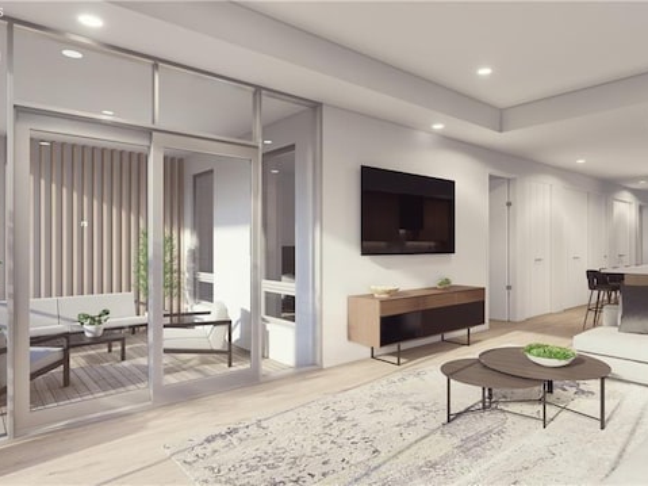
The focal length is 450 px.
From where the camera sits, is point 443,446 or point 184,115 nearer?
point 443,446

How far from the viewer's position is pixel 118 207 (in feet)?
16.8

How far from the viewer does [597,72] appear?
408 centimetres

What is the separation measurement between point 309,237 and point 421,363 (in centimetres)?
170

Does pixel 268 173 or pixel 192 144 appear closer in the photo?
pixel 192 144

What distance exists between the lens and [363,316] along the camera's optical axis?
14.4 feet

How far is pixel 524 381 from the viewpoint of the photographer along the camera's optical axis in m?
2.70

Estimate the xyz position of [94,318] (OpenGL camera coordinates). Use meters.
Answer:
(-2.10, -0.70, -4.29)

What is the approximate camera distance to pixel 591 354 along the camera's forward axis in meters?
3.72

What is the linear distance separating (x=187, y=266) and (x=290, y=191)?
1205 mm

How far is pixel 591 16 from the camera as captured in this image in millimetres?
3075

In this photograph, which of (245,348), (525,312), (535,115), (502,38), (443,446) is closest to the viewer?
(443,446)

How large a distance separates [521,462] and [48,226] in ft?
14.8

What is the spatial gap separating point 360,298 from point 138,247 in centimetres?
222

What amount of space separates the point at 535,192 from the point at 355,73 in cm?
457

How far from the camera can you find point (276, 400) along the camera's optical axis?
3.54m

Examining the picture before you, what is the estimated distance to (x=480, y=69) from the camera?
411cm

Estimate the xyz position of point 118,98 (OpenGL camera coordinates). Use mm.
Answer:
(-1460, 1036, -3330)

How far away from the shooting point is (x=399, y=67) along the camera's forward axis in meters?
4.18

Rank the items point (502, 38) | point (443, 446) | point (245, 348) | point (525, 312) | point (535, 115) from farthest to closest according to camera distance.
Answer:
point (525, 312), point (535, 115), point (245, 348), point (502, 38), point (443, 446)

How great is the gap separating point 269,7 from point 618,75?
338cm

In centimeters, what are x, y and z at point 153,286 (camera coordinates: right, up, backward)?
(-127, -33, -349)

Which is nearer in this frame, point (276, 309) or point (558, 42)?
point (558, 42)
